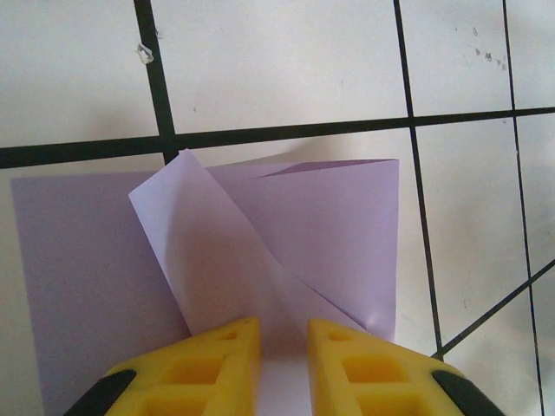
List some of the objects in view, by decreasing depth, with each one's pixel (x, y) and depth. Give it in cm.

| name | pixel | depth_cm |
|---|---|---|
| purple paper | [284, 246] | 9.8 |
| purple paper | [100, 297] | 7.4 |

